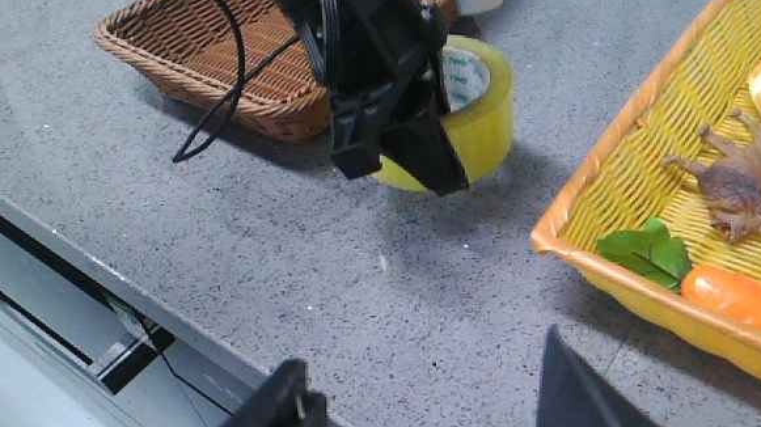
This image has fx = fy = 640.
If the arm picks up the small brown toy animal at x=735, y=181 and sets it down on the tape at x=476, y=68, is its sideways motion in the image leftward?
yes

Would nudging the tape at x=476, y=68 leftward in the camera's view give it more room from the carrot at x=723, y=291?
yes

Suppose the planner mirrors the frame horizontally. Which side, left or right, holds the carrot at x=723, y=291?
left

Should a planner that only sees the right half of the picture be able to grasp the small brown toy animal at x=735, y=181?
yes

